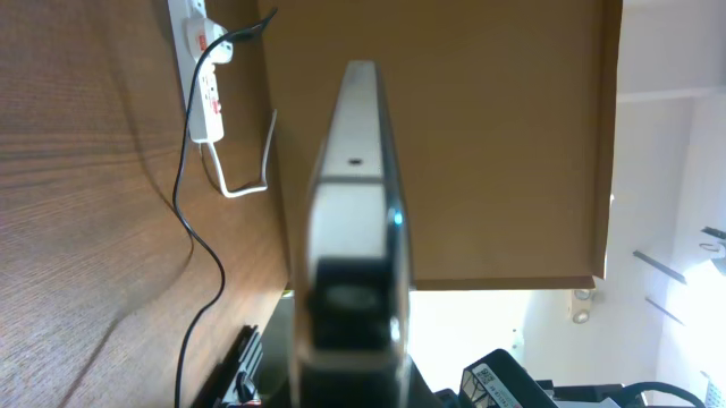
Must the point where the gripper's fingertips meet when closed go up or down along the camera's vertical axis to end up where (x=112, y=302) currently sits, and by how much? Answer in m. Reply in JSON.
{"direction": "down", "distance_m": 0.055}

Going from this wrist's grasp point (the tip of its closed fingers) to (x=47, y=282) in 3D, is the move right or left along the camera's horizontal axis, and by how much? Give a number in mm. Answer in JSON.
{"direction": "left", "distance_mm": 233}

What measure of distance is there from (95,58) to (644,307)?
315.1 centimetres

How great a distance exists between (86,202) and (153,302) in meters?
0.133

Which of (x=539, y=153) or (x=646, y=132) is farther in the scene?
(x=646, y=132)

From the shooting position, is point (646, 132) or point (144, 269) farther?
point (646, 132)

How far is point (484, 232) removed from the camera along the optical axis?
35.71 inches

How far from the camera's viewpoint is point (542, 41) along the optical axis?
0.791m

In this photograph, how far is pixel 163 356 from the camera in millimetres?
401

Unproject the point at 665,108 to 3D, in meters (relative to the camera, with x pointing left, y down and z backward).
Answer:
(-1.816, -0.583, -2.194)

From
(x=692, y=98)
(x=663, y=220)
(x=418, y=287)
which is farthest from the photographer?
(x=663, y=220)

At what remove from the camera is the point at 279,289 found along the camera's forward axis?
855 millimetres

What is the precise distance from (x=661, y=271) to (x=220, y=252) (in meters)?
2.888

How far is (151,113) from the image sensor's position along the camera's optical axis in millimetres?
410

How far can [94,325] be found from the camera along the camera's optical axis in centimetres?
31.0

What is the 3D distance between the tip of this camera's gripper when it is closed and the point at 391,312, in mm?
39

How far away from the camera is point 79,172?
0.304m

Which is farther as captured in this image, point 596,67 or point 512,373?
point 596,67

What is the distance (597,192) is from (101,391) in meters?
0.958

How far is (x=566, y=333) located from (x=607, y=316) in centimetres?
29.3

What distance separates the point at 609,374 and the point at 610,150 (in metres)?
2.521

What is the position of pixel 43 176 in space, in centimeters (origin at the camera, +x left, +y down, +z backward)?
(23.9, -2.1, -27.1)

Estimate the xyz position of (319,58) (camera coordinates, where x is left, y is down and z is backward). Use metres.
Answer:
(0.104, -0.341, -0.854)

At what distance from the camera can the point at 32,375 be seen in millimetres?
253

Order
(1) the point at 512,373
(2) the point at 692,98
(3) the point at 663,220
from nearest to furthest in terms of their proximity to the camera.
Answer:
(1) the point at 512,373, (2) the point at 692,98, (3) the point at 663,220

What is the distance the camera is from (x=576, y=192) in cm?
85.7

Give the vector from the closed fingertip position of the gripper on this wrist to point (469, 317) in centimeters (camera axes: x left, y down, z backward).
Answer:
(-74.8, 77.0, -251.7)
